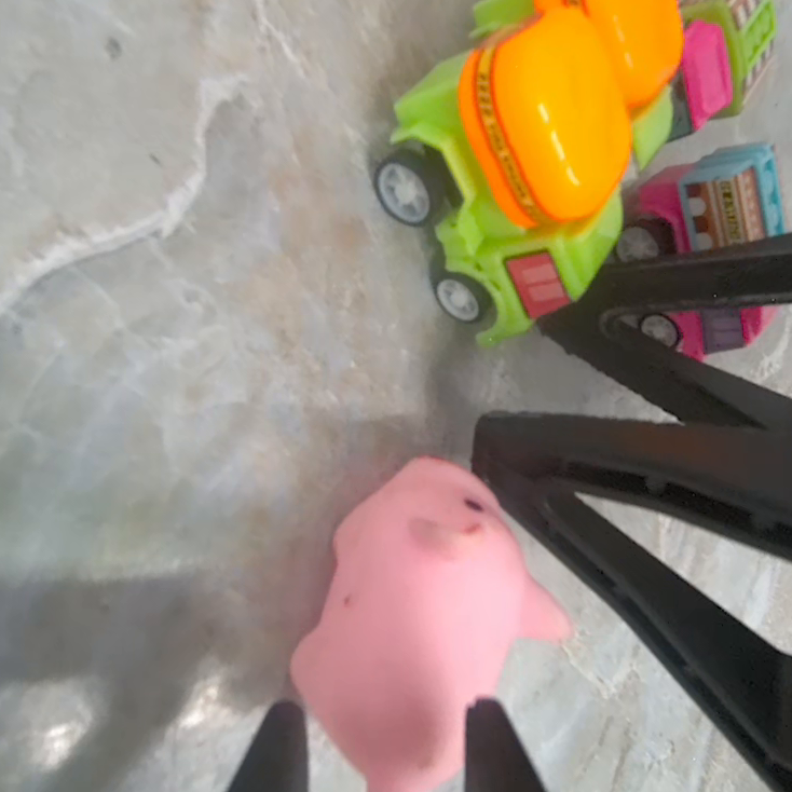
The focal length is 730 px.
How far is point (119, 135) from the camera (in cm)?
10.0
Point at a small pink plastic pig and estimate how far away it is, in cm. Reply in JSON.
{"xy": [435, 591], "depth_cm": 10.5}
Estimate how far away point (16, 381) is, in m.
0.09
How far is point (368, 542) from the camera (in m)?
0.11
